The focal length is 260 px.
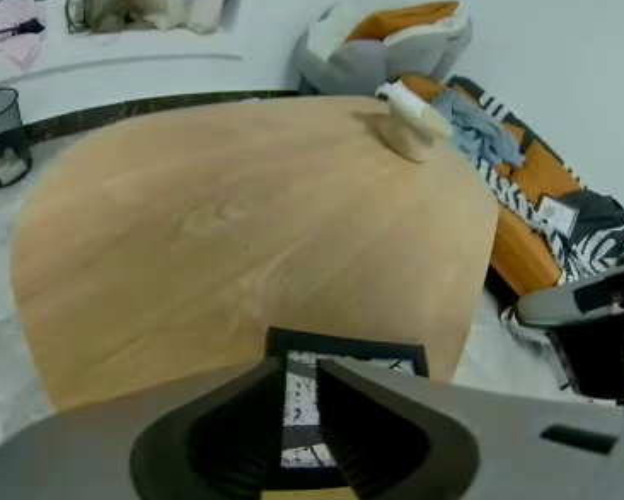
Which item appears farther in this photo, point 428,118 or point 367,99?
point 367,99

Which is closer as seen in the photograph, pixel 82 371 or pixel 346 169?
pixel 82 371

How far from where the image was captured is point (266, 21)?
90.6 centimetres

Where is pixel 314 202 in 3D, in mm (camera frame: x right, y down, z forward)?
(3, -59, 312)

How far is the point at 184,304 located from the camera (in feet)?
0.607

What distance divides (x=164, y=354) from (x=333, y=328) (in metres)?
0.137

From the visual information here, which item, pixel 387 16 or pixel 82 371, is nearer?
pixel 82 371

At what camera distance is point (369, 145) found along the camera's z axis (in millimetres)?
474

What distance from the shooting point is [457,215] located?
449mm

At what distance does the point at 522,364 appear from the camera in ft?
3.238

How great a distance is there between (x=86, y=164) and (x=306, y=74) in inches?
46.61

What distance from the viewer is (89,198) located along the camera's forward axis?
195 mm

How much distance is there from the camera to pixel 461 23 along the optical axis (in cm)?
80.4

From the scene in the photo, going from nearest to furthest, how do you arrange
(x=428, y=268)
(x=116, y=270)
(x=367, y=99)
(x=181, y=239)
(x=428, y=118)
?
(x=116, y=270), (x=181, y=239), (x=428, y=268), (x=428, y=118), (x=367, y=99)

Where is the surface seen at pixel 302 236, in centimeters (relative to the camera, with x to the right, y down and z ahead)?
(-1.0, -1.5, 27.3)

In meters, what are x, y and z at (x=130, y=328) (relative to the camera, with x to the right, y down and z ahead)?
(-0.130, 0.059, 0.158)

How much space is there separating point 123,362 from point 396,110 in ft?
1.827

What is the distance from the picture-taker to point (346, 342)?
211 millimetres

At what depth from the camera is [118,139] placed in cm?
24.7

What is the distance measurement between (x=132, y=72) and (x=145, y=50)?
0.100 metres

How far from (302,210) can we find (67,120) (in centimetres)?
106.3

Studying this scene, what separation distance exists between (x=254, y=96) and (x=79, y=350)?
56.65 inches

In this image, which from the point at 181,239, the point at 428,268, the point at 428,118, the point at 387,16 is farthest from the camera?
the point at 387,16
